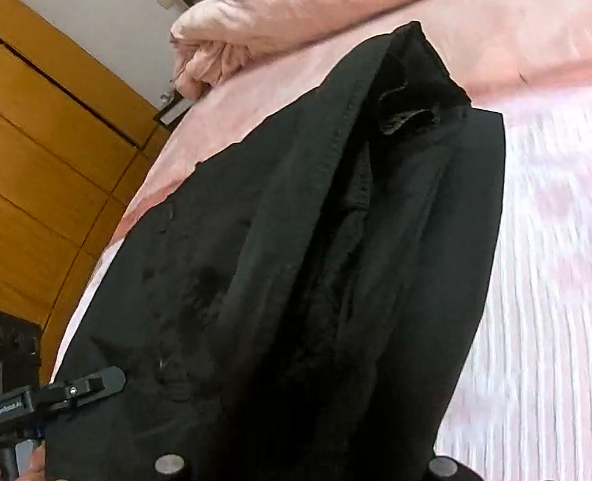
distance from camera to point x=493, y=287 (cm): 24.7
which nearer point x=22, y=299 or point x=588, y=478: point x=588, y=478
point x=491, y=332 z distance from camera (cm): 22.8
point x=37, y=49 camera distance (cm): 173.6
